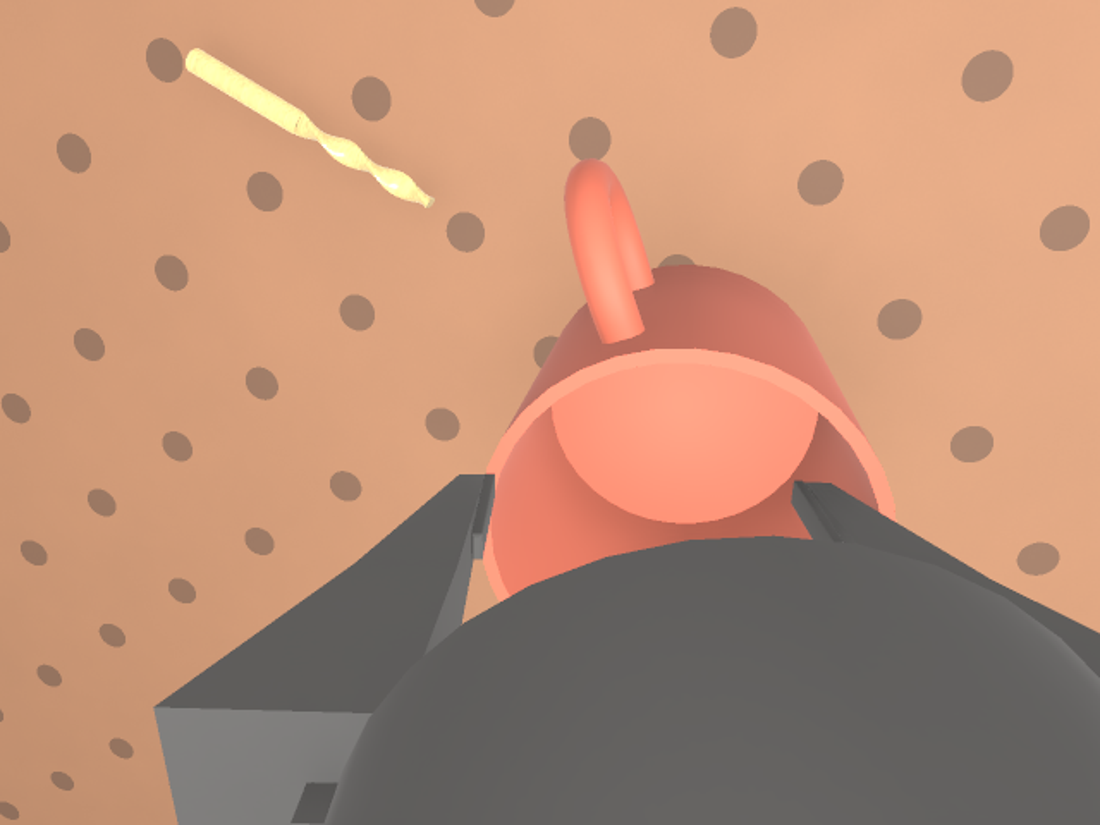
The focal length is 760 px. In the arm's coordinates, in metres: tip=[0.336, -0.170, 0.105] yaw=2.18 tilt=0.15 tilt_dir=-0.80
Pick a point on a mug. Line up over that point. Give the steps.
Mug: pixel (664, 420)
Going straight down, the gripper lands at: (657, 365)
Offset right in the image ≈ 0.003 m
Offset up in the image ≈ -0.018 m
Image right, in the arm's axes = (cos(yaw), sin(yaw)) = (cos(2.18), sin(2.18)) = (-0.572, 0.820)
Image up, in the arm's axes = (-sin(yaw), cos(yaw)) = (-0.820, -0.572)
Move = offset right × image right + offset up × image up = 0.003 × (-0.572, 0.820) + (-0.018) × (-0.820, -0.572) = (0.013, 0.013) m
New position = tip + move = (0.336, -0.170) + (0.013, 0.013) = (0.349, -0.157) m
Length of the move = √(0.013² + 0.013²) = 0.018 m
Lined up to begin with (within 0.02 m)? 0.018 < 0.02, so yes
